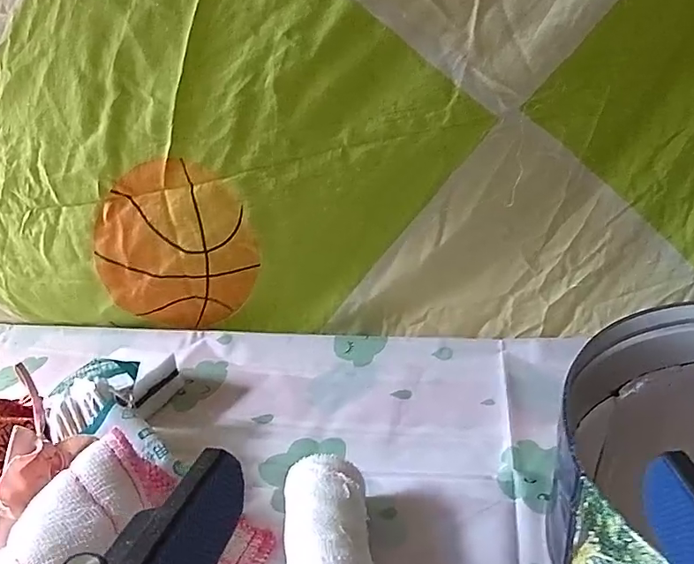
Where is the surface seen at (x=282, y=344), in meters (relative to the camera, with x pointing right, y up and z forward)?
(-0.050, -0.048, 0.419)

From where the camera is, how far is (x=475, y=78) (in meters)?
0.322

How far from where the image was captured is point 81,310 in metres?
0.456

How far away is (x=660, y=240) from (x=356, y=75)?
0.250 meters

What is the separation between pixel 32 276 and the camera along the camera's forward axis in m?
0.442

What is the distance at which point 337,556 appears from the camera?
7.19 inches

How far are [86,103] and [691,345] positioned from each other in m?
0.459

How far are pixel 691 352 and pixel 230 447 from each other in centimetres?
29.0

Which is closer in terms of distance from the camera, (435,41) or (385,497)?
(385,497)

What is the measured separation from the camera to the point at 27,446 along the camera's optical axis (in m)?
0.227

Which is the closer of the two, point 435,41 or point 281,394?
point 435,41

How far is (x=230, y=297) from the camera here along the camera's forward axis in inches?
16.82

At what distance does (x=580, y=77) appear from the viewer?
0.315m

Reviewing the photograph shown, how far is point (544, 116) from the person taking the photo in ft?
1.090

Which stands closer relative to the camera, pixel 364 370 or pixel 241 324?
pixel 364 370

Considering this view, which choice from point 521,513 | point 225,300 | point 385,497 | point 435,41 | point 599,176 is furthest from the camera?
point 225,300

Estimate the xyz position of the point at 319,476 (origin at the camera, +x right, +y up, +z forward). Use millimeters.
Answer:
(-14, -85, 228)

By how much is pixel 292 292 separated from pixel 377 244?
78 mm

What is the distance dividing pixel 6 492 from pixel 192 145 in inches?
9.99

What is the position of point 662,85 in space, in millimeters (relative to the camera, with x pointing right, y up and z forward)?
(213, 142, 313)

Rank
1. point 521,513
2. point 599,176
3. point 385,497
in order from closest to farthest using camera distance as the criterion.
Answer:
point 521,513 → point 385,497 → point 599,176

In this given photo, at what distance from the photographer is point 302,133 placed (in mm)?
353

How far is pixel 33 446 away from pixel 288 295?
0.233 m
